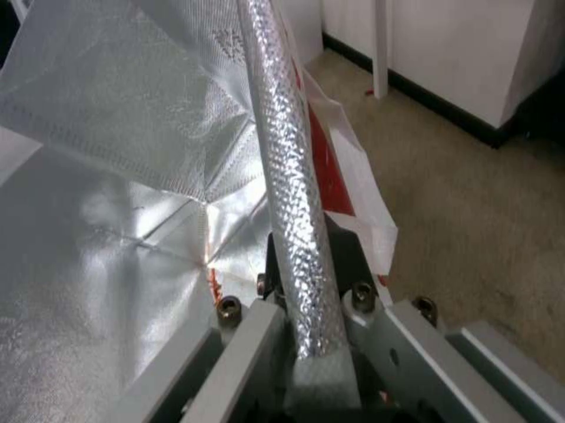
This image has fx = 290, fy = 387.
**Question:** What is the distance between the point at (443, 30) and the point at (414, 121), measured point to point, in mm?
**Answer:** approx. 234 mm

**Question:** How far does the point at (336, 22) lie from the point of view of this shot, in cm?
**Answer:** approx. 132.6 cm

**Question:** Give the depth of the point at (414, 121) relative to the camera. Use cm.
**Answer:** approx. 102.0 cm

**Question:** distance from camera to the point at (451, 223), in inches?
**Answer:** approx. 30.6 in

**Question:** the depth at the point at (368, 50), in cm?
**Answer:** approx. 121.7 cm

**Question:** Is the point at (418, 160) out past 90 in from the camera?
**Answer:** no

